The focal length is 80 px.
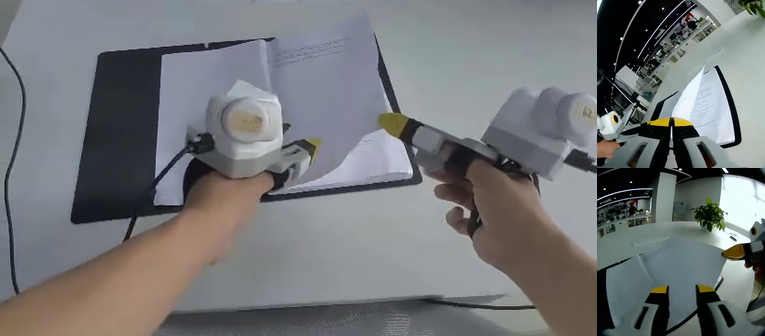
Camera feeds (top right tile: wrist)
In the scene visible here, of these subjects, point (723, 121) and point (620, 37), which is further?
point (620, 37)

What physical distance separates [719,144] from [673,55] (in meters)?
3.413

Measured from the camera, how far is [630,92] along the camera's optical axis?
404.2 cm

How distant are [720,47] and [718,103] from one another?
14.64 inches

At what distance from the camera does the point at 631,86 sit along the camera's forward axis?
383.6 cm

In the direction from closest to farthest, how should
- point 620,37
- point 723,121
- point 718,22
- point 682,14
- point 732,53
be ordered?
point 723,121
point 732,53
point 718,22
point 620,37
point 682,14

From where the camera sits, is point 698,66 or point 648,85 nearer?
point 698,66

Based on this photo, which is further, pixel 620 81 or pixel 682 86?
pixel 620 81

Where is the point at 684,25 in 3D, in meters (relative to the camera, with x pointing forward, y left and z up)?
(4.122, -0.327, 3.572)

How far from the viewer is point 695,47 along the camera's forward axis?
917 mm

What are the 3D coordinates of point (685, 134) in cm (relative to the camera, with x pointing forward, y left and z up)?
(7.0, -0.6, -5.0)

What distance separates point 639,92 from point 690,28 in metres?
4.560

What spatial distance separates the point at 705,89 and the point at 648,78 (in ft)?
10.892

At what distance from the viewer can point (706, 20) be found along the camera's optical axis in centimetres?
322.7

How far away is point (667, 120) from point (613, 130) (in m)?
0.159

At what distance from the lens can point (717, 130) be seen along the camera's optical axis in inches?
5.96

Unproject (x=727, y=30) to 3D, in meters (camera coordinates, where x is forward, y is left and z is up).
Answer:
(0.494, -0.407, 0.436)

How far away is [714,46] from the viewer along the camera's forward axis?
19.70 inches

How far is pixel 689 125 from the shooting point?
0.089 meters

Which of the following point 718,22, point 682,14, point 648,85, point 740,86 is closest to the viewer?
point 740,86

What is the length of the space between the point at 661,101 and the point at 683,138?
1.730 feet

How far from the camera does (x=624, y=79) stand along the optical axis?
372.7 centimetres

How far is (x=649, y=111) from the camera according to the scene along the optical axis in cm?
61.8
